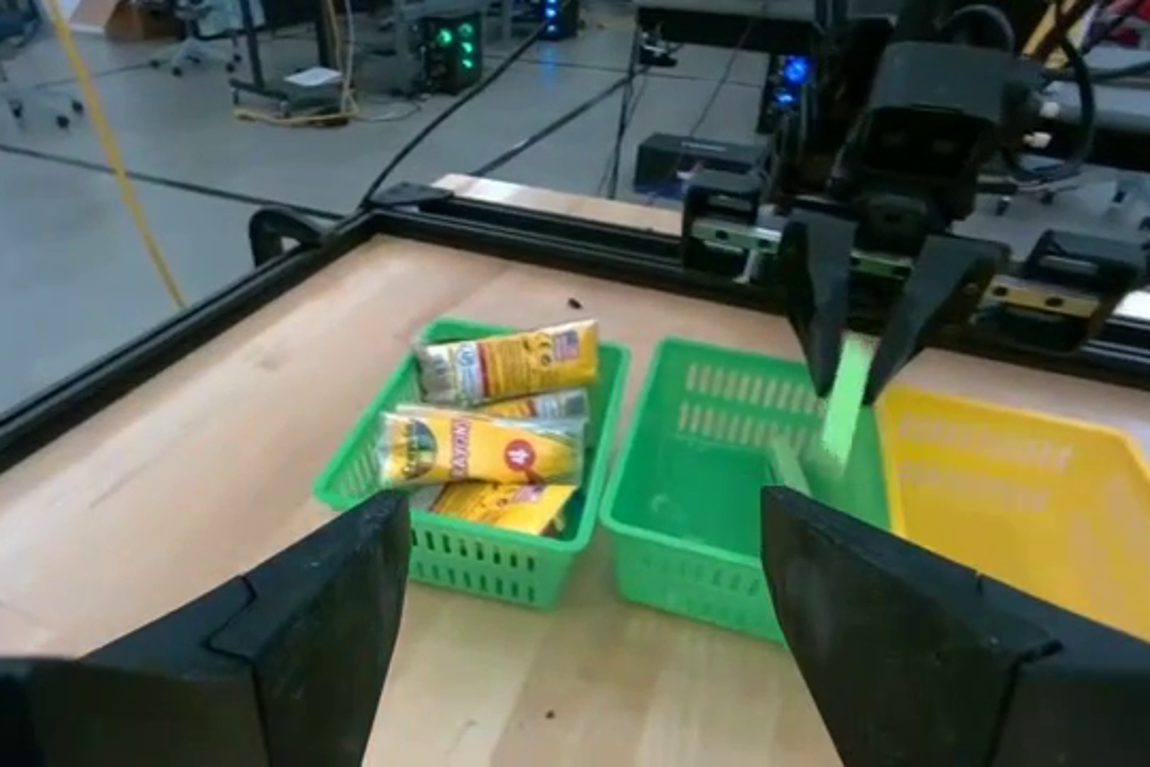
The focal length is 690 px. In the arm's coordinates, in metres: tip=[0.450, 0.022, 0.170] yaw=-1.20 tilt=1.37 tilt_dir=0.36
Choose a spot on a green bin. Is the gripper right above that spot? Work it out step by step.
Green bin: pixel (495, 563)
Where the gripper would land: below the image
Error right in the image ≈ -0.013 m
Error up in the image ≈ 0.120 m
Image right, in the arm's axes = (cos(yaw), sin(yaw)) = (cos(-1.20), sin(-1.20)) = (0.362, -0.932)
Image up, in the arm's axes = (-sin(yaw), cos(yaw)) = (0.932, 0.362)
Move = error right × image right + error up × image up = -0.013 × (0.362, -0.932) + 0.120 × (0.932, 0.362) = (0.107, 0.056) m
Goal = tip + move = (0.450, 0.022) + (0.107, 0.056) = (0.557, 0.078) m
Distance to move = √(0.107² + 0.056²) = 0.121 m
Lined up (within 0.02 m)? 0.121 ≥ 0.02, so no
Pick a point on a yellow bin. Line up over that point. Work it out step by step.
Yellow bin: pixel (1025, 491)
Where the gripper would land: below the image
Error right in the image ≈ 0.253 m
Error up in the image ≈ 0.186 m
Image right, in the arm's axes = (cos(yaw), sin(yaw)) = (cos(-1.20), sin(-1.20)) = (0.362, -0.932)
Image up, in the arm's axes = (-sin(yaw), cos(yaw)) = (0.932, 0.362)
Move = error right × image right + error up × image up = 0.253 × (0.362, -0.932) + 0.186 × (0.932, 0.362) = (0.265, -0.168) m
Goal = tip + move = (0.450, 0.022) + (0.265, -0.168) = (0.715, -0.146) m
Distance to move = √(0.265² + (-0.168)²) = 0.314 m
Already lined up (within 0.02 m)? 0.314 ≥ 0.02, so no
